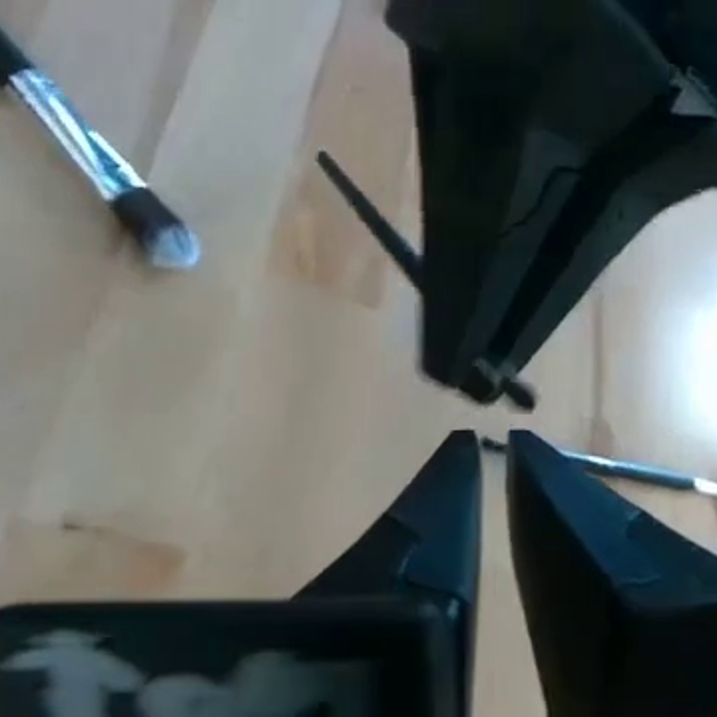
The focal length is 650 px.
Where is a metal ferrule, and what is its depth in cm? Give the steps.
Pixel: (112, 176)
Edges: (22, 72), (124, 191)
Size in the image = sqrt((124 - 22)^2 + (191 - 72)^2) = 157 px
Actual size ≈ 4.6 cm
Depth = focal length * actual size / size in the image = 650 * 4.6 / 157 = 19.0 cm
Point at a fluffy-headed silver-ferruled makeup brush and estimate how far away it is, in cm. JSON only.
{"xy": [170, 241], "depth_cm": 19.7}
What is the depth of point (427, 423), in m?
0.231
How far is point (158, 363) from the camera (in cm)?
19.5
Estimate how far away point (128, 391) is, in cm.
18.9
